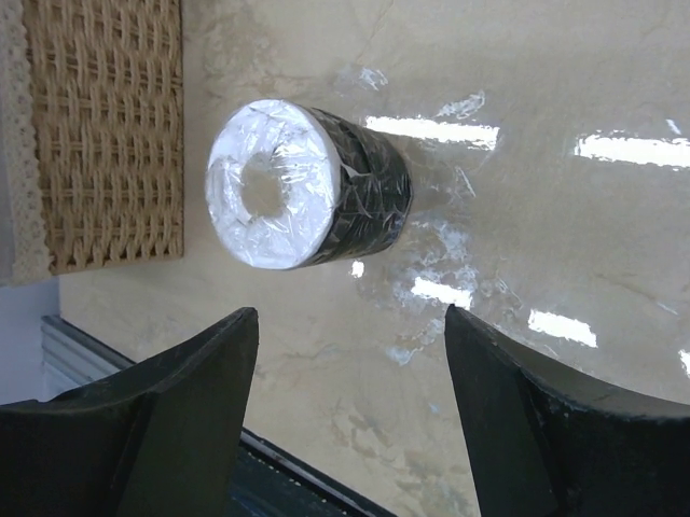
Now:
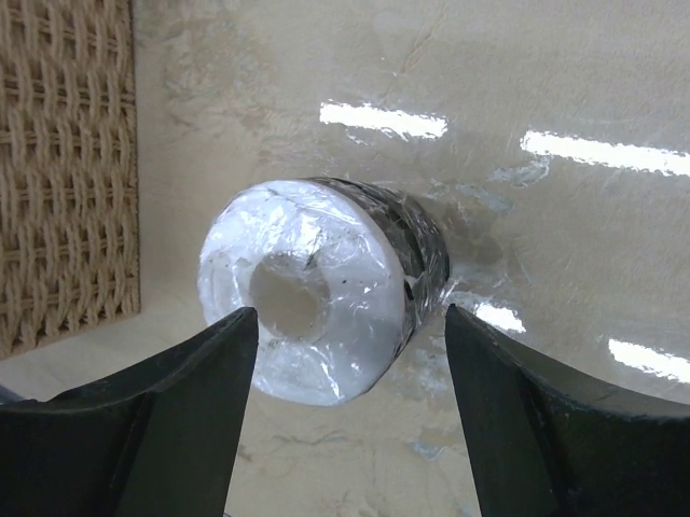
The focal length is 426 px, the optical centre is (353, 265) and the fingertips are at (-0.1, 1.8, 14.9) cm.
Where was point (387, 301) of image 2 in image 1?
[325, 179]
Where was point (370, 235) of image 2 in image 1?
[313, 130]
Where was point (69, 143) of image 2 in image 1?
[131, 112]
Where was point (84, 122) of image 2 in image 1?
[143, 97]
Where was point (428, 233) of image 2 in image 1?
[384, 153]
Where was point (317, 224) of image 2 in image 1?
[279, 127]
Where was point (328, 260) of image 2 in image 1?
[285, 151]
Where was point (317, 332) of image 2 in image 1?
[279, 207]
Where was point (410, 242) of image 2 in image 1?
[355, 147]
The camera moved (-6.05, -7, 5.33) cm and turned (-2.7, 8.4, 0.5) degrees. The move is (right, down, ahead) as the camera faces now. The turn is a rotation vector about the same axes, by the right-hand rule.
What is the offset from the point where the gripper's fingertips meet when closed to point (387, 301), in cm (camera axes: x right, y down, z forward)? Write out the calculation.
Match in image 1: (325, 179)
Lens distortion: small
Without the rotation = (325, 179) rotated by (2.7, -8.4, -0.5) degrees = (260, 156)
Parallax in y = 156 - 301 = -145 px
Pixels from centre = 156 - 265 = -109 px
Depth = (focal length × move down - pixels from centre × move ahead) / parallax = (426 × (-7) - (-109) × 5.33) / (-145) = (-2982 - (-580.97)) / (-145) = -2401.03 / (-145) = 16.6 cm
Right of the camera = (x - centre x) × depth / focal length = (387 - 353) × 16.6 / 426 = 1.3 cm
Down from the camera = (y - centre y) × depth / focal length = (301 - 265) × 16.6 / 426 = 1.4 cm
Offset = (right, down, depth) - fingertips = (1.3, 1.4, 16.6) - (-0.1, 1.8, 14.9) = (1.4, -0.4, 1.7) cm
Would the fingertips close on that exact spot? maybe
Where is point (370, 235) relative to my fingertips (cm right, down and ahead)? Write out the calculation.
Match in image 1: (313, 130)
Lens distortion: small
Without the rotation = (313, 130) rotated by (2.7, -8.4, -0.5) degrees = (246, 104)
Parallax in y = 104 - 235 = -131 px
Pixels from centre = 104 - 265 = -161 px
Depth = (focal length × move down - pixels from centre × move ahead) / parallax = (426 × (-7) - (-161) × 5.33) / (-131) = (-2982 - (-858.13)) / (-131) = -2123.87 / (-131) = 16.2 cm
Right of the camera = (x - centre x) × depth / focal length = (370 - 353) × 16.2 / 426 = 0.6 cm
Down from the camera = (y - centre y) × depth / focal length = (235 - 265) × 16.2 / 426 = -1.1 cm
Offset = (right, down, depth) - fingertips = (0.6, -1.1, 16.2) - (-0.1, 1.8, 14.9) = (0.7, -2.9, 1.3) cm
Would the fingertips close on that exact spot? no
